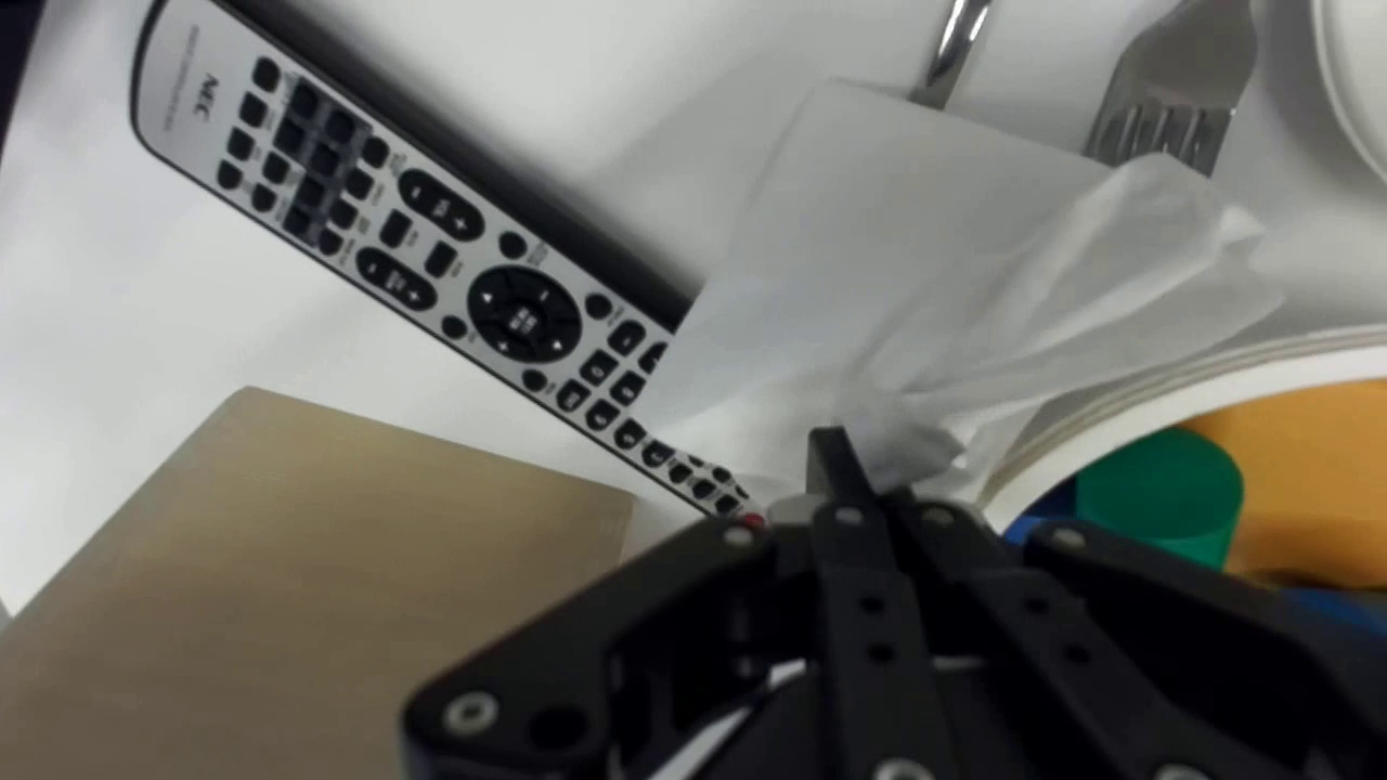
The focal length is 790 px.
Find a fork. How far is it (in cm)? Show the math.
Pixel: (1182, 74)
Opposite edges: (1120, 59), (1236, 105)
Apparent size = sqrt((1236 - 1120)^2 + (105 - 59)^2) = 125 px
Physical size: about 2.4 cm
Distance from the camera = focal length * physical size / apparent size = 790 * 2.4 / 125 = 15.2 cm
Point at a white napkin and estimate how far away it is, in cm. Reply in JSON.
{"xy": [903, 350], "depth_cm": 15.0}
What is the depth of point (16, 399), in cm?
27.8
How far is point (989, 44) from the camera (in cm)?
16.0
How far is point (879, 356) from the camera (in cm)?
15.2
